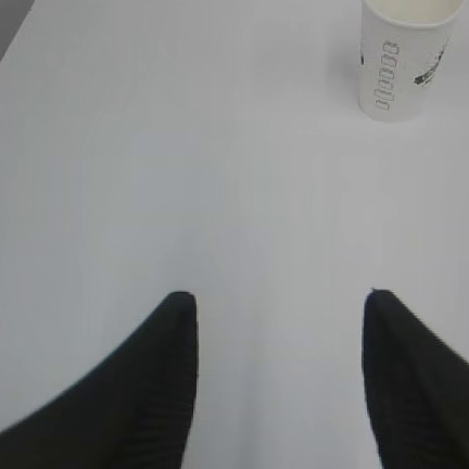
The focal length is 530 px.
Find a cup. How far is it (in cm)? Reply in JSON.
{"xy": [408, 34], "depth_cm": 39.2}
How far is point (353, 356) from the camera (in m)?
0.353
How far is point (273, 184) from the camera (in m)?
0.444
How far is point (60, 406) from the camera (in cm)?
7.5
